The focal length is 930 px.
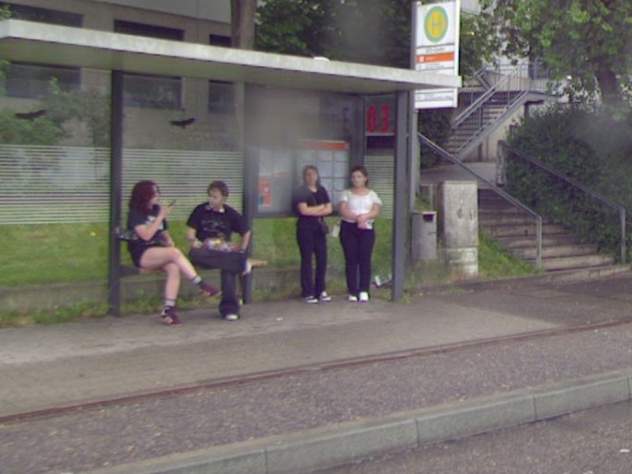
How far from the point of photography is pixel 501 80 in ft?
87.2

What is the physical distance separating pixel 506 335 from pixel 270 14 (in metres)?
12.2

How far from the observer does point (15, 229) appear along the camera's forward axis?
37.5 feet

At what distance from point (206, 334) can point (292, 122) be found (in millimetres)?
2988

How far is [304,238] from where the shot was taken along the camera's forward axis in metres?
10.8

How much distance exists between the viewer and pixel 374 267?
12431 millimetres

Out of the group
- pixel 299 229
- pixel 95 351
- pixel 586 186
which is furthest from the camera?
pixel 586 186

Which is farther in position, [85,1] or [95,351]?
[85,1]

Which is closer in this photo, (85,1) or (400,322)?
(400,322)

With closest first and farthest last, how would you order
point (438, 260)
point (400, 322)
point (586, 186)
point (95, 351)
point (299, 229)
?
point (95, 351), point (400, 322), point (299, 229), point (438, 260), point (586, 186)

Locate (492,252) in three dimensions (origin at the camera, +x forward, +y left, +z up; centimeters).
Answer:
(1356, -260, -23)

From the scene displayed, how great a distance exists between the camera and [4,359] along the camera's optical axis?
7893mm

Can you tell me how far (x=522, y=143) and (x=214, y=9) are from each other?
31.5 ft

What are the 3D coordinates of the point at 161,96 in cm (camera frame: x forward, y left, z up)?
(2292, 348, 318)

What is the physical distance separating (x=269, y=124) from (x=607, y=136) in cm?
745

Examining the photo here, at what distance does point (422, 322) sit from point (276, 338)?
164cm

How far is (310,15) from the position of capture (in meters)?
20.7

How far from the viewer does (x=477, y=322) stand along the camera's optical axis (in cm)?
945

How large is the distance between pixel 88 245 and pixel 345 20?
10.8 m

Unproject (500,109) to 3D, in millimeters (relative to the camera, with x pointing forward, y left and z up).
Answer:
(26824, -5398, 3608)

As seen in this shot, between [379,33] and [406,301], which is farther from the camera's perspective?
[379,33]

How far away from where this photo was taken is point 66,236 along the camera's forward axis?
37.9ft

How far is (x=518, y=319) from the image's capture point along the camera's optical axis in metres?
9.68
